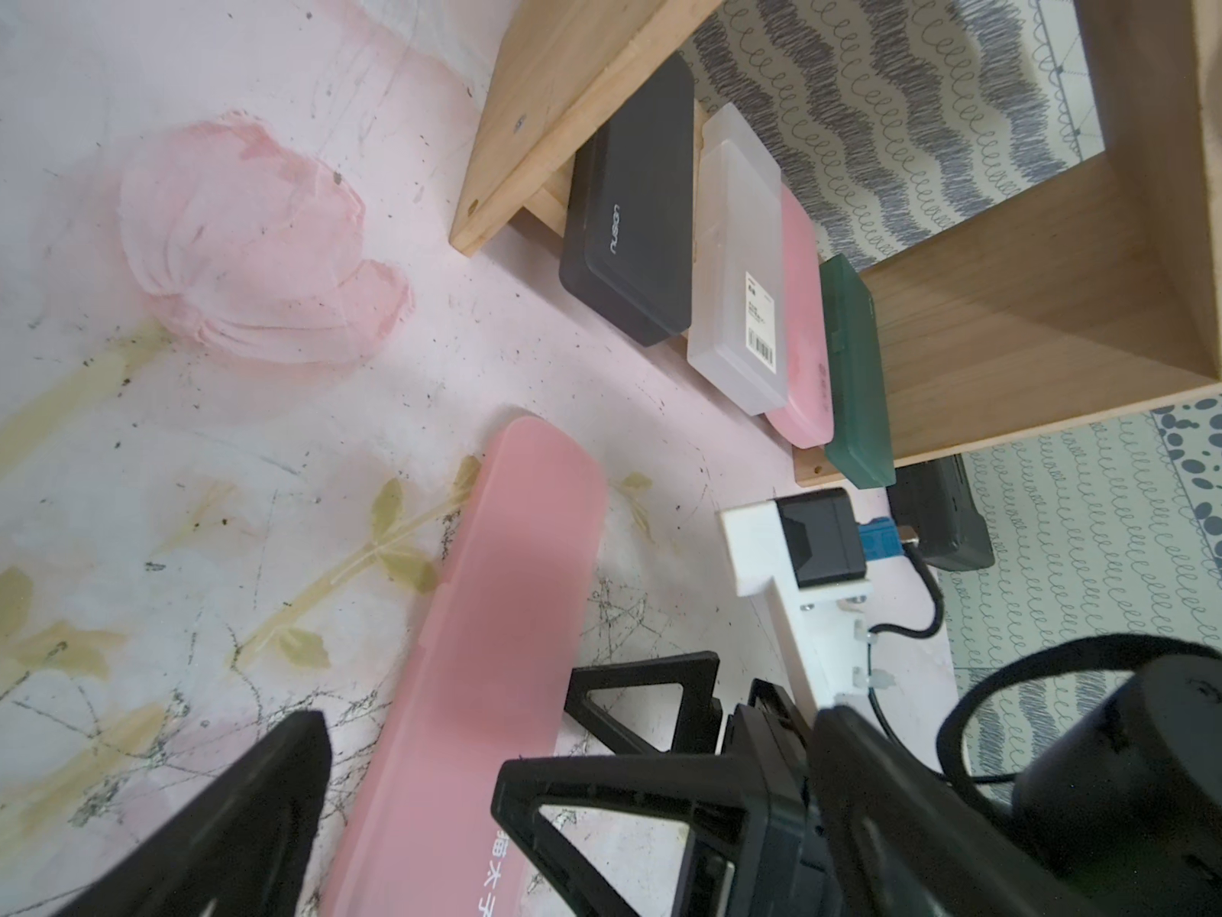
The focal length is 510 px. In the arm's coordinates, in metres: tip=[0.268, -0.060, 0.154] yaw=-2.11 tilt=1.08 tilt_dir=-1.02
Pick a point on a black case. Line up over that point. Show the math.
Black case: pixel (633, 163)
Where the gripper would land: (327, 719)
Offset right in the picture ≈ 0.070 m
Offset up in the picture ≈ 0.233 m
Picture right, in the arm's axes = (cos(yaw), sin(yaw)) = (cos(-2.11), sin(-2.11)) = (-0.513, -0.858)
Picture up, in the arm's axes = (-sin(yaw), cos(yaw)) = (0.858, -0.513)
Move = offset right · picture right + offset up · picture up = 0.070 · (-0.513, -0.858) + 0.233 · (0.858, -0.513) = (0.164, -0.180) m
Target = tip + move = (0.268, -0.060) + (0.164, -0.180) = (0.432, -0.240) m
Length of the move = √(0.164² + (-0.180)²) = 0.244 m
Already lined up (within 0.02 m)? 0.244 ≥ 0.02, so no
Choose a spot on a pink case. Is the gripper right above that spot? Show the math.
Pink case: pixel (424, 857)
Where the gripper would land: (327, 719)
Offset right in the picture ≈ 0.043 m
Offset up in the picture ≈ -0.045 m
Picture right, in the arm's axes = (cos(yaw), sin(yaw)) = (cos(-2.11), sin(-2.11)) = (-0.513, -0.858)
Picture up, in the arm's axes = (-sin(yaw), cos(yaw)) = (0.858, -0.513)
Move = offset right · picture right + offset up · picture up = 0.043 · (-0.513, -0.858) + (-0.045) · (0.858, -0.513) = (-0.061, -0.014) m
Target = tip + move = (0.268, -0.060) + (-0.061, -0.014) = (0.207, -0.074) m
Length of the move = √((-0.061)² + (-0.014)²) = 0.063 m
Lined up (within 0.02 m)? 0.063 ≥ 0.02, so no
